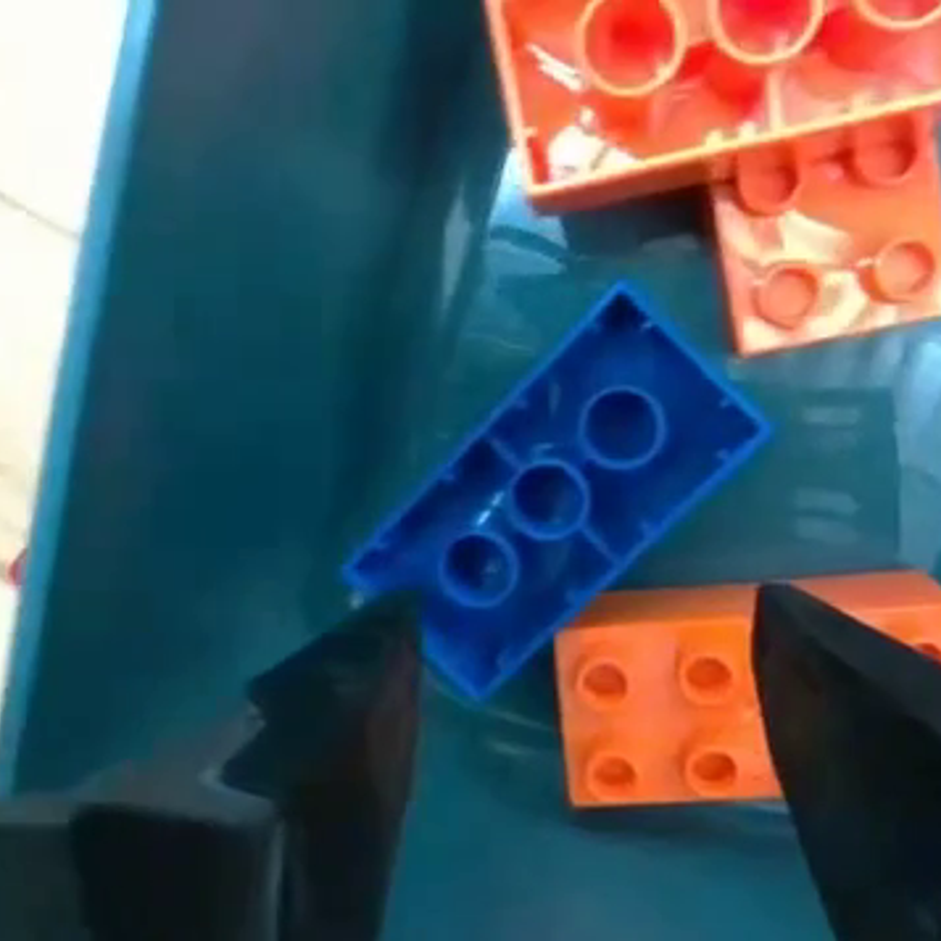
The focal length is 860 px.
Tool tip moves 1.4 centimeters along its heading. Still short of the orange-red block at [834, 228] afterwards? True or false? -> true
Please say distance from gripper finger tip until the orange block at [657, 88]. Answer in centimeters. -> Something like 6.7 centimeters.
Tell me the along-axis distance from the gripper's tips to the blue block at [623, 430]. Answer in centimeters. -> Close to 2.9 centimeters.
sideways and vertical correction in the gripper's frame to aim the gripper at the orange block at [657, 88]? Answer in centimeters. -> In the gripper's own frame, pointing the fingers straight at the orange block at [657, 88] calls for a shift of 0.8 centimeters to the right and 6.4 centimeters up.
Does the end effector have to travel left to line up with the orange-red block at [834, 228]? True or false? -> false
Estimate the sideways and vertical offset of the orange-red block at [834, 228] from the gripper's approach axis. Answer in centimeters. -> It's 3.7 centimeters to the right and 4.7 centimeters up in the gripper's frame.
